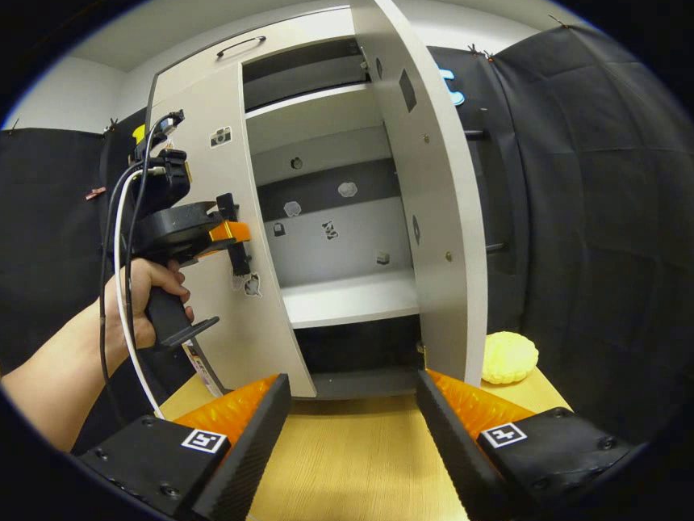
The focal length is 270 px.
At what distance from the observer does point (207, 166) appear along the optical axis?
0.385 m

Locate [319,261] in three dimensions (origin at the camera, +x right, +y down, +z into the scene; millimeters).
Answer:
(-81, 3, 752)

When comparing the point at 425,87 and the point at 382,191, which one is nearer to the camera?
the point at 425,87

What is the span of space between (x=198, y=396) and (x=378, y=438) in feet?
1.963

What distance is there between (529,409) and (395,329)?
0.468 metres

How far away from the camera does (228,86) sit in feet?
1.132

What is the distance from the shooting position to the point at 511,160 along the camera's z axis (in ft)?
2.661

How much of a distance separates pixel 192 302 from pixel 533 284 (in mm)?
1159

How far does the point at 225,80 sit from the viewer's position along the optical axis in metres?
0.341

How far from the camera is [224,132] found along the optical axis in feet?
1.215

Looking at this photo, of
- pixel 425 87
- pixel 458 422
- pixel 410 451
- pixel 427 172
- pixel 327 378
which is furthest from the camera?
pixel 327 378

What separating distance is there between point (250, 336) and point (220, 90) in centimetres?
56.2

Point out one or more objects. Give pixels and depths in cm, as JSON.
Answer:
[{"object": "small white shoe cabinet", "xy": [347, 296], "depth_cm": 58.5}, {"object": "wooden desk", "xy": [347, 457], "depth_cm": 39.7}]

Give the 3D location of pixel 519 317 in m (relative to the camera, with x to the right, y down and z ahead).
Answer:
(0.763, 0.283, 0.940)

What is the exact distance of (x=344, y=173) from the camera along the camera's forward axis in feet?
2.235

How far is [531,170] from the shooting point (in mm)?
771

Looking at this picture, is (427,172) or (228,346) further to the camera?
(228,346)

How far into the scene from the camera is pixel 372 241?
0.725m
